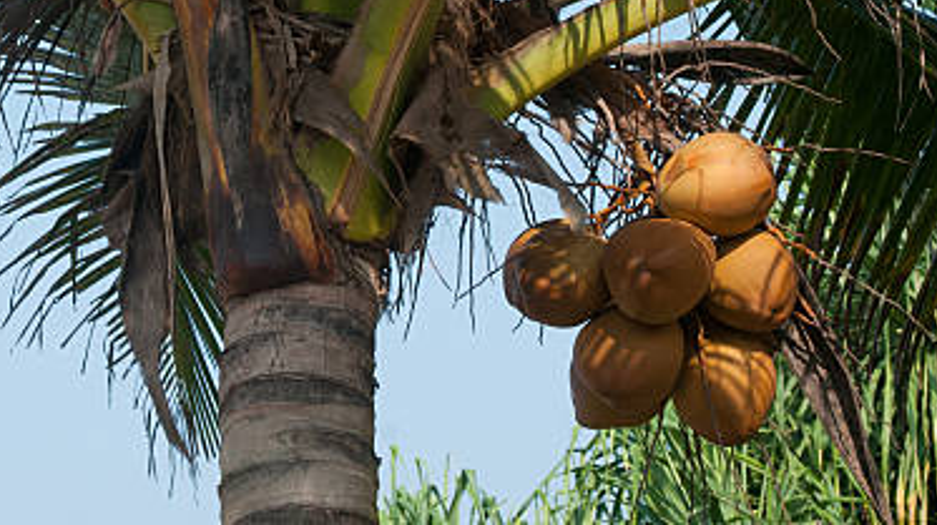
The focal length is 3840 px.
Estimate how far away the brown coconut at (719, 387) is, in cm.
552.0
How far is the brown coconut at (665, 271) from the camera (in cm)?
539.1
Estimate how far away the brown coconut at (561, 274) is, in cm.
561.7
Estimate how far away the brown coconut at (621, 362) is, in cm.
547.3
